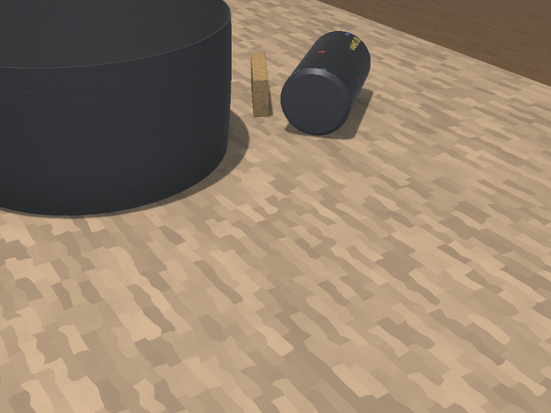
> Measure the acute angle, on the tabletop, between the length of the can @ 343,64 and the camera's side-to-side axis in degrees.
74°
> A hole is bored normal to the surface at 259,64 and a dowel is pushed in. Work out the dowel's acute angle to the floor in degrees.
90°
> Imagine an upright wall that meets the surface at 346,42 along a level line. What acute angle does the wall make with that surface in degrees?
70°
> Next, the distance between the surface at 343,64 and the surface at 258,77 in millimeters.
84 millimetres
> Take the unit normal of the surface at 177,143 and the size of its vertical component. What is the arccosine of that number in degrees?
86°
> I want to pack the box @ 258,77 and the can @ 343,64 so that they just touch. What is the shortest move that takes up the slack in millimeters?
20 millimetres
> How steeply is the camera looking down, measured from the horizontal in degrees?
32°
